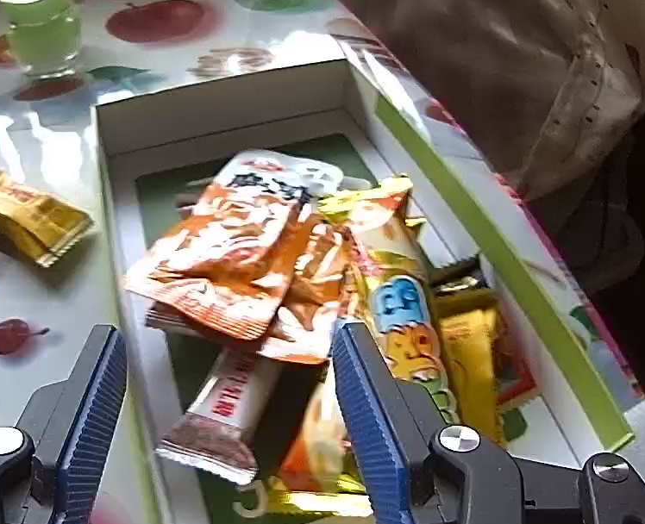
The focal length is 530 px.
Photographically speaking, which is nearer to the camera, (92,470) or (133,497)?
(92,470)

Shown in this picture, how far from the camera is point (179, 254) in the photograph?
19.5 cm

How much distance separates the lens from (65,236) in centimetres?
22.4

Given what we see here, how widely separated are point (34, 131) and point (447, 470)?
307 mm

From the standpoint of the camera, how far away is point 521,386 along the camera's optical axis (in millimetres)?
194

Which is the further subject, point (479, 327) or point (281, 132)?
point (281, 132)

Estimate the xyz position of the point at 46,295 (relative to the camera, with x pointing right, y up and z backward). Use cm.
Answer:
(-12.2, -1.7, -21.4)

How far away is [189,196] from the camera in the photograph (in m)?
0.256

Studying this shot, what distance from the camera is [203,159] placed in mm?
274

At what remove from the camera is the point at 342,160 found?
27.8 cm

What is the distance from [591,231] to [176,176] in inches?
23.46

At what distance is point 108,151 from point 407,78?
0.659ft

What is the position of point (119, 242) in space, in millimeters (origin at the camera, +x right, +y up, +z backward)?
(-92, 8, -230)

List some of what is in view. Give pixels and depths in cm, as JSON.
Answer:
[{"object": "box", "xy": [484, 216], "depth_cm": 20.9}]

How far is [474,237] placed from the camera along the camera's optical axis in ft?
0.716

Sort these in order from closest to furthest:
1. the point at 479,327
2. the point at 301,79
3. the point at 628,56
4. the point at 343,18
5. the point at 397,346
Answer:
the point at 397,346 < the point at 479,327 < the point at 301,79 < the point at 343,18 < the point at 628,56

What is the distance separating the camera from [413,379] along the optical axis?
0.150 m

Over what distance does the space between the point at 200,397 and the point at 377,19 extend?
22.77 inches
